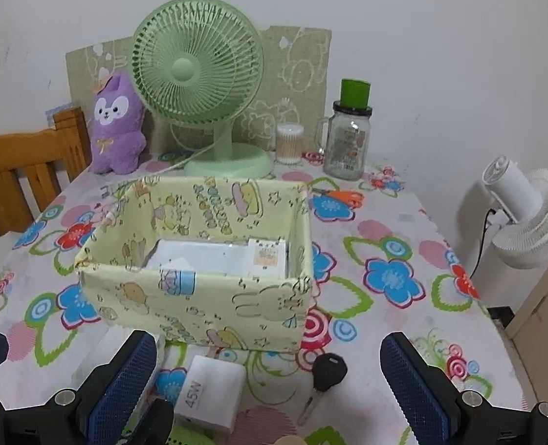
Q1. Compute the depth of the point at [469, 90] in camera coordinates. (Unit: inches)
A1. roughly 22.7 in

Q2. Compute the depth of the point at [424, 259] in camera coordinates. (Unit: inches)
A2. roughly 14.9 in

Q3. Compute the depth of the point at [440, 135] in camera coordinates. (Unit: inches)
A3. roughly 25.5 in

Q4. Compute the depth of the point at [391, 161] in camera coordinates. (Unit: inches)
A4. roughly 27.3 in

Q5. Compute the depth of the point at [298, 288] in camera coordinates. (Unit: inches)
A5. roughly 8.1 in

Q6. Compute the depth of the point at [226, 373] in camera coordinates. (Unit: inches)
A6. roughly 8.5 in

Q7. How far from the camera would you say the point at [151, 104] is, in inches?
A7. roughly 17.2 in

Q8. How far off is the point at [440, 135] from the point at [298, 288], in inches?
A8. roughly 25.7 in

